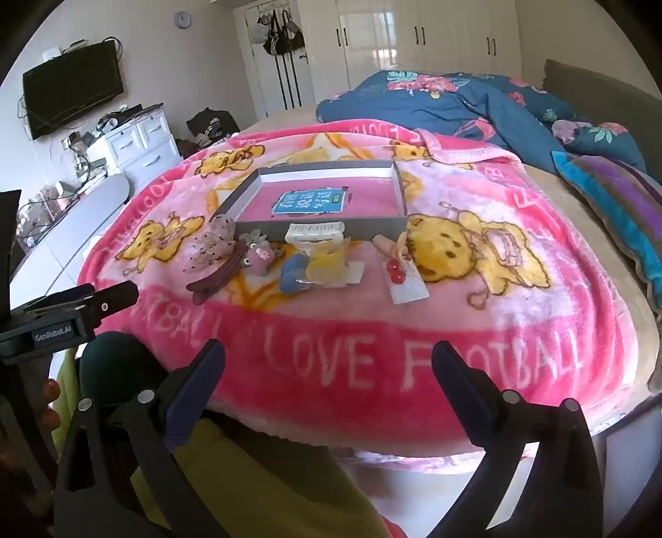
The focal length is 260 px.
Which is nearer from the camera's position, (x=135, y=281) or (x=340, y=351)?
(x=340, y=351)

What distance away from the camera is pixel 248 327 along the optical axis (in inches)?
10.76

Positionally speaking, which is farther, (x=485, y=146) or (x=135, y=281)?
(x=485, y=146)

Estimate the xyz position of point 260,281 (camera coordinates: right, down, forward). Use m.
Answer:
(-0.088, 0.012, 0.315)

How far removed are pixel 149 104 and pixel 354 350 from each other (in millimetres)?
2336

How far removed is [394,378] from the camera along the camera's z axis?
0.213 m

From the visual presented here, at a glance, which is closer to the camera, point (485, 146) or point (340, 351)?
point (340, 351)

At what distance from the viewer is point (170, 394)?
0.213 feet

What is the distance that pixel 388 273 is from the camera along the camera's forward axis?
0.291 metres

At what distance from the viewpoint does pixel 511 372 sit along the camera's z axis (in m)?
0.190

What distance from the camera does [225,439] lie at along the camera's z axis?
0.770ft

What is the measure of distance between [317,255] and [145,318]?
9.99 inches

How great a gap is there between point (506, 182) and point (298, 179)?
474mm

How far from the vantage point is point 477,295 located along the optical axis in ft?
0.826

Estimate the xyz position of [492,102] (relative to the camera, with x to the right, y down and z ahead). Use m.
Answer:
(0.467, -0.484, 0.489)

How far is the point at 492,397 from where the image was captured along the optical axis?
0.206ft

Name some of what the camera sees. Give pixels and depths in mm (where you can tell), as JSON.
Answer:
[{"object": "grey box", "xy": [372, 227], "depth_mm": 337}, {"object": "blanket", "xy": [476, 331], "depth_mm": 224}, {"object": "jewelry", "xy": [306, 257]}]

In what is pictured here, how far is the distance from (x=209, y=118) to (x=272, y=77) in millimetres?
1439
